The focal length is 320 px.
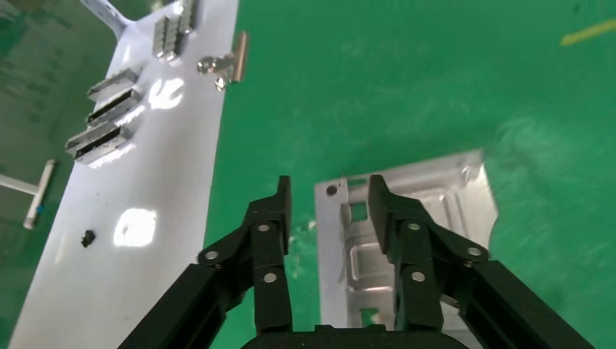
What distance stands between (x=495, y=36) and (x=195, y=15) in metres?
0.61

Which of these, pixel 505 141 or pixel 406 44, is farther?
pixel 406 44

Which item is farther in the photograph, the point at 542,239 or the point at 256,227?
the point at 542,239

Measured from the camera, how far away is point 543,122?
0.680ft

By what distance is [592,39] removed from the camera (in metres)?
0.21

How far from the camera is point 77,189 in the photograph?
57.2 cm

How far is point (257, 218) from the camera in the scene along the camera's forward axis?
126 millimetres

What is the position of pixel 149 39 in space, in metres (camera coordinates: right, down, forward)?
(-0.357, -0.311, 0.702)

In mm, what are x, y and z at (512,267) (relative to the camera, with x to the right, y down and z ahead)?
(119, 52, 183)

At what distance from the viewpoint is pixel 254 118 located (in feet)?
1.04

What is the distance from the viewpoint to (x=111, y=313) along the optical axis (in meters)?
0.42

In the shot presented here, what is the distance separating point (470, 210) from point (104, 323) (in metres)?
0.47

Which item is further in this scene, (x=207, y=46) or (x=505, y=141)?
(x=207, y=46)

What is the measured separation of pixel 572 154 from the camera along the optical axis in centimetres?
19.3

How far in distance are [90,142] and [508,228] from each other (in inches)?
25.99

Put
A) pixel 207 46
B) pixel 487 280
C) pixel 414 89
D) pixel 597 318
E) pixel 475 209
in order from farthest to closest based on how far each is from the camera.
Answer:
pixel 207 46 > pixel 414 89 > pixel 475 209 > pixel 597 318 > pixel 487 280

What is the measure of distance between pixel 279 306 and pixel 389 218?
6.1 cm

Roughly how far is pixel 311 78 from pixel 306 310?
0.21 meters

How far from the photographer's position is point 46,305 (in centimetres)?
48.0

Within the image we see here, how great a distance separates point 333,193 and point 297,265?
62mm

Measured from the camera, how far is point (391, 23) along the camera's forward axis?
0.29 meters

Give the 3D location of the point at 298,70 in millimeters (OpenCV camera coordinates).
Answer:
(-11, -108, 317)

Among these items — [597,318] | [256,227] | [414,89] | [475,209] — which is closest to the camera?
[256,227]
